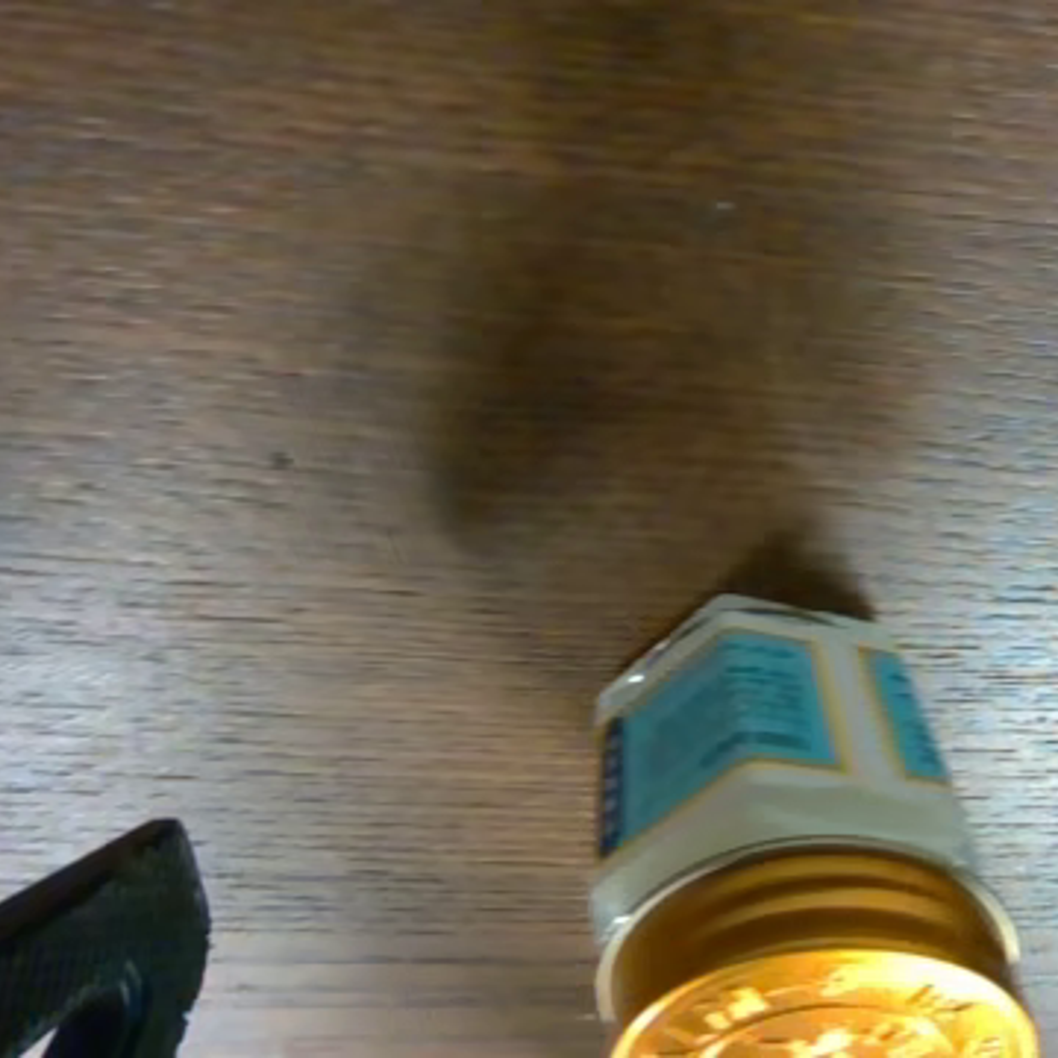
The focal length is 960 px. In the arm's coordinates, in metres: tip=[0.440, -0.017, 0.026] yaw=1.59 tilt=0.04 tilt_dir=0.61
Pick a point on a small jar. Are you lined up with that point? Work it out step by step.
Small jar: pixel (803, 927)
Where the gripper would land: (662, 869)
Error right in the picture ≈ 0.011 m
Error up in the picture ≈ 0.009 m (measured parallel to the ground, though from here the point appears below the landing spot)
Picture right, in the arm's axes = (cos(yaw), sin(yaw)) = (cos(1.59), sin(1.59)) = (-0.019, 1.000)
Picture up, in the arm's axes = (-sin(yaw), cos(yaw)) = (-1.000, -0.019)
Move = error right · picture right + error up · picture up = 0.011 · (-0.019, 1.000) + 0.009 · (-1.000, -0.019) = (-0.009, 0.011) m
Goal = tip + move = (0.440, -0.017) + (-0.009, 0.011) = (0.431, -0.006) m
Distance to move = √((-0.009)² + 0.011²) = 0.014 m
Lined up (within 0.02 m)? 0.014 < 0.02, so yes
